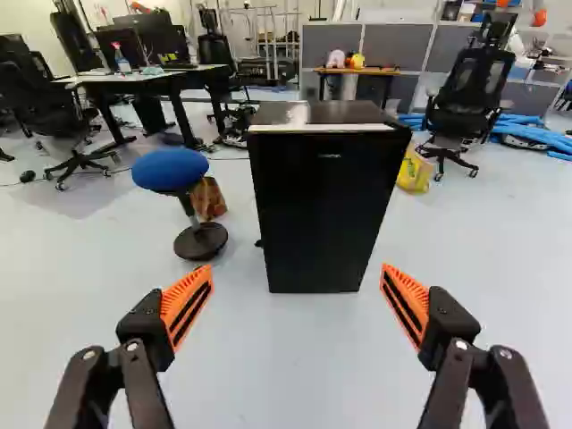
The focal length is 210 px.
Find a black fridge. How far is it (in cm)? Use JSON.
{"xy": [325, 192], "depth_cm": 69.4}
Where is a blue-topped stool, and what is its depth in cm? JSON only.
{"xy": [170, 168], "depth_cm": 88.0}
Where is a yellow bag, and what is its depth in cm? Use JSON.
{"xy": [414, 172], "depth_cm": 168.6}
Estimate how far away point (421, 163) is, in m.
1.621
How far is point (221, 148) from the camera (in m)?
2.503
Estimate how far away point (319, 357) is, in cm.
84.8
